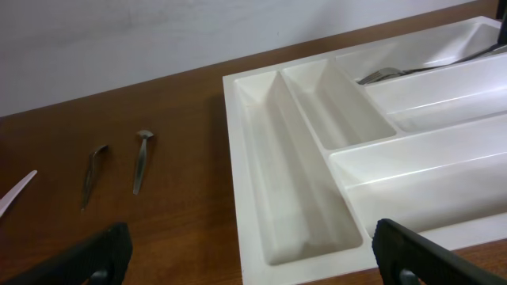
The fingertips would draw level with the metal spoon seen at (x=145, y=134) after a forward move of 30.4 cm.
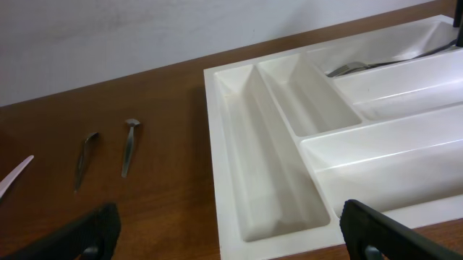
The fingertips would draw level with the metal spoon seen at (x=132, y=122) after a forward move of 30.3 cm.
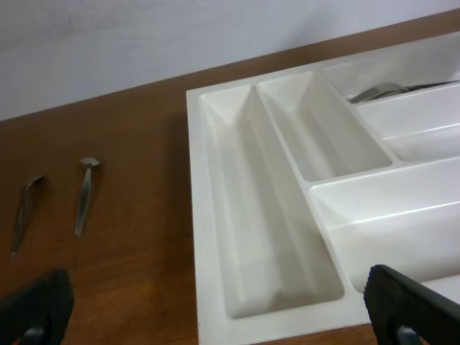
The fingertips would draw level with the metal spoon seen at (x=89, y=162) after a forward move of 30.4 cm.
